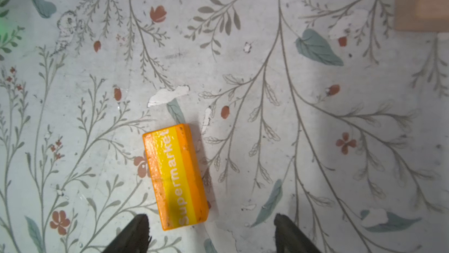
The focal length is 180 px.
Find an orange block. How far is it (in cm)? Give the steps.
Position in the image: (176, 177)
Endpoints: (164, 128), (187, 225)
Span in pixels = √((187 − 164)² + (225 − 128)²) = 100 px
Actual span ≈ 5.8 cm
Distance from the camera = focal length × actual span / span in pixels = 180 × 5.8 / 100 = 10.4 cm
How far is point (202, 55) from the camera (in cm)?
12.7
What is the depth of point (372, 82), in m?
0.118
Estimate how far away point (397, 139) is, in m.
0.116
